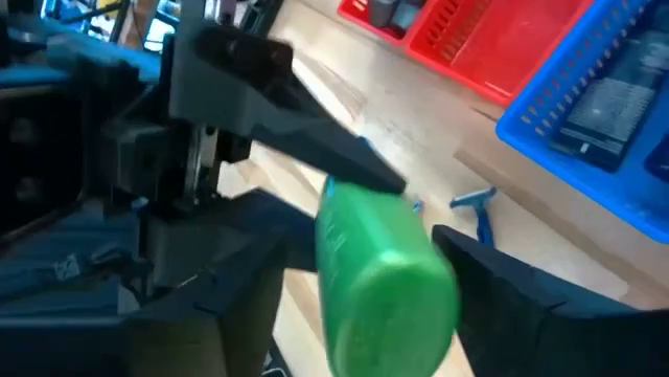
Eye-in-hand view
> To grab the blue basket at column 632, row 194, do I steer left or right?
Hmm, right.
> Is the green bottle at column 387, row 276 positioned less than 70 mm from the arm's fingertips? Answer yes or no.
Yes.
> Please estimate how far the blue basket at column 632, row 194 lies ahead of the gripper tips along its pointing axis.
Something like 11 cm.
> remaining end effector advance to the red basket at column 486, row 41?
About 23 cm.
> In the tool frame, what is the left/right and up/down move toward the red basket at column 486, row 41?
Go 13 cm right and 7 cm up.
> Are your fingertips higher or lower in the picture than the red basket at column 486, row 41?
In the picture, the fingertips appear lower than the red basket at column 486, row 41.
